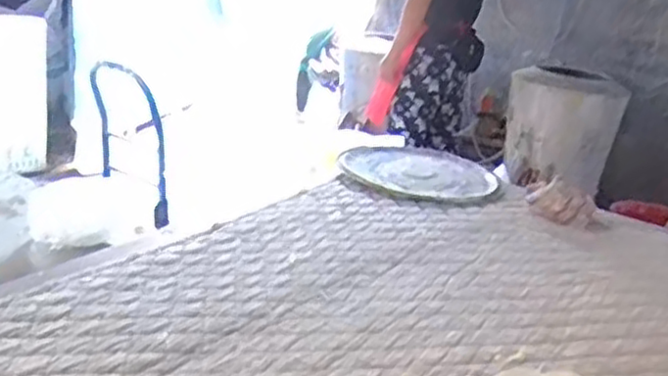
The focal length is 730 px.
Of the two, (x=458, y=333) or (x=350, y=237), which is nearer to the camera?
(x=458, y=333)

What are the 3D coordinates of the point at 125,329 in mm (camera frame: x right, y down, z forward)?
(-260, 177, 912)

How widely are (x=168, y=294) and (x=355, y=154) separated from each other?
642mm

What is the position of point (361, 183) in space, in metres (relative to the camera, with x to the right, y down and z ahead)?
(0.056, -0.009, 1.460)

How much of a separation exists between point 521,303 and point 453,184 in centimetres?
44.0

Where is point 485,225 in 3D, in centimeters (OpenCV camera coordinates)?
(28.0, 7.0, 135.3)

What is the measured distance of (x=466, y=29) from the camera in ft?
8.48

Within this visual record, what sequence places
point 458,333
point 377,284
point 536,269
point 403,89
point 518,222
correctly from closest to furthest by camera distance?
point 458,333 < point 377,284 < point 536,269 < point 518,222 < point 403,89

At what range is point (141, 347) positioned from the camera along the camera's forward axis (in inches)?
34.85

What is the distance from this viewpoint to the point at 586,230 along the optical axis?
4.485 feet

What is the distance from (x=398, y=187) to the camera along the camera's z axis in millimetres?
1477

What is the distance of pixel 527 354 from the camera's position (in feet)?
3.21

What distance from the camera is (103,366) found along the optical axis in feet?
2.75

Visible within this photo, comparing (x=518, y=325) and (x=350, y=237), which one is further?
(x=350, y=237)

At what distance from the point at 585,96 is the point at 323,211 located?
1.52 metres

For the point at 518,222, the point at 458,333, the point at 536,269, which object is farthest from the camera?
the point at 518,222

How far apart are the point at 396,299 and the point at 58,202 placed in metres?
1.77

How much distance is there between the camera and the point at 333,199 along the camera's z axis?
1369 mm

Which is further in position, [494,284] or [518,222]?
[518,222]

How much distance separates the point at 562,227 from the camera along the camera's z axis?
1.39 meters

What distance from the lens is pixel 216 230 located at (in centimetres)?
120.1

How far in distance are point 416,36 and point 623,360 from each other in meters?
1.71

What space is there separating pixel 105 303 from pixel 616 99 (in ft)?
6.72
